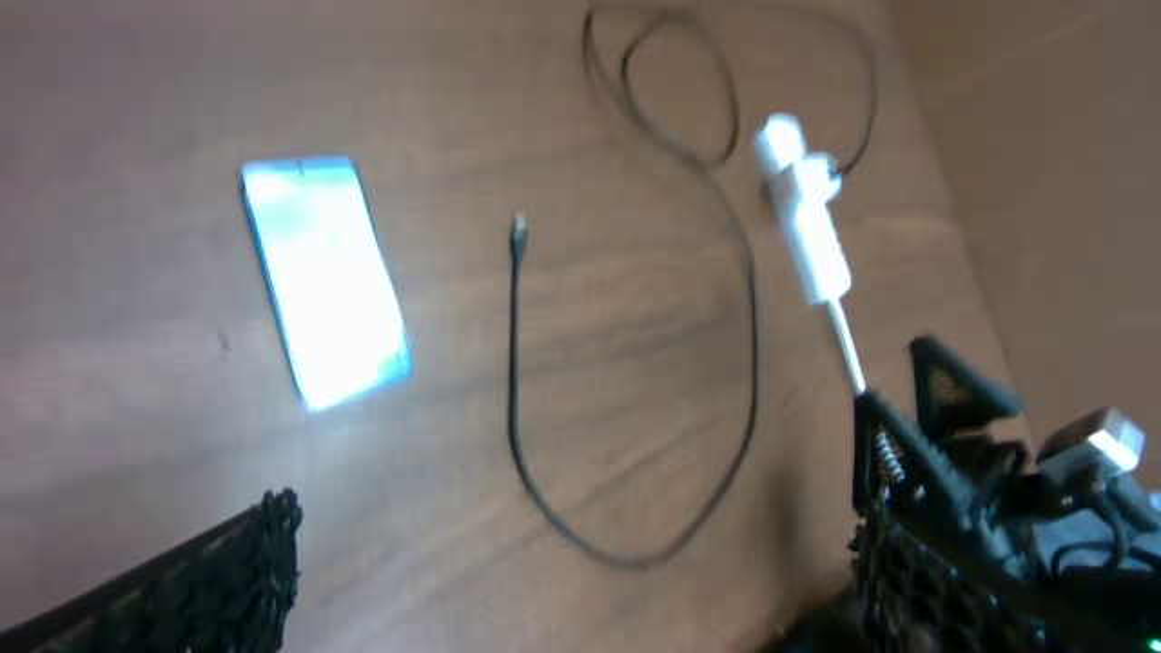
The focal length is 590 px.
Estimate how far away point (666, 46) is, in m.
0.644
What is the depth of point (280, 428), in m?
0.369
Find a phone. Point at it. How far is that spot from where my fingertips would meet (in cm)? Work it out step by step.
Where the fingertips would meet: at (576, 536), depth ≈ 9.5 cm
Phone: at (332, 291), depth ≈ 40.0 cm
Forward = object depth - fingertip depth = 40.0 - 9.5 = 30.5 cm
Right of the fingertips ≈ -16.9 cm
Down from the fingertips ≈ -5.9 cm
Total distance = √(forward² + right² + down²) = √(30.5² + (-16.9)² + (-5.9)²) = 35.4 cm
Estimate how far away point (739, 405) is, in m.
0.575
